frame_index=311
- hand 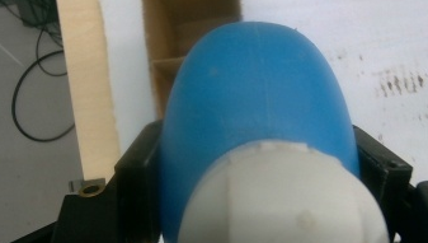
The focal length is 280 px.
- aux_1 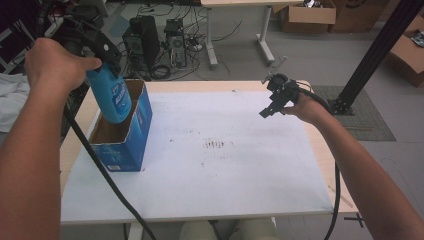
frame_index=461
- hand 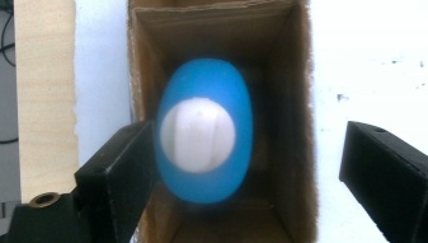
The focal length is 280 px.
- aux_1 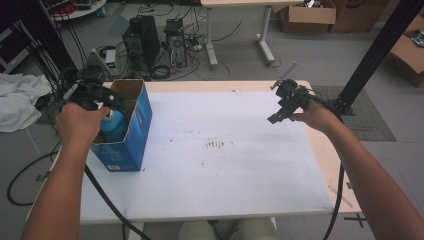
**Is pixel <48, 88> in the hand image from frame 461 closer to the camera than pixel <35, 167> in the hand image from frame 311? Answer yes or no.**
yes

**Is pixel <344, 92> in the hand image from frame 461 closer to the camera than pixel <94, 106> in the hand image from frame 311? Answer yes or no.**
yes

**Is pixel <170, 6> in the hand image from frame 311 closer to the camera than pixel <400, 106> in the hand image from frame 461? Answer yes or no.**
no

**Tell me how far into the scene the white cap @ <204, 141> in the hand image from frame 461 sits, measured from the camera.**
11.2 cm

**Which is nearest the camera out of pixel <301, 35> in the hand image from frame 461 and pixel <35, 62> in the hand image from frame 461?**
pixel <301, 35> in the hand image from frame 461

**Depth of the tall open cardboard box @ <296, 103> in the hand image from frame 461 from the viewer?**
16.5 cm

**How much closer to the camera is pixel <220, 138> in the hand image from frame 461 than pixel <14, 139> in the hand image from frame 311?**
110.1 cm

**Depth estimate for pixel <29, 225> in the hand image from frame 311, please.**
121.1 cm

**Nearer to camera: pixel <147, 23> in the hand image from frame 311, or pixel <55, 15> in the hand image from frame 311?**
pixel <147, 23> in the hand image from frame 311

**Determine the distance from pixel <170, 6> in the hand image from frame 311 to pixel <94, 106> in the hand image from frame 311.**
22.2 cm

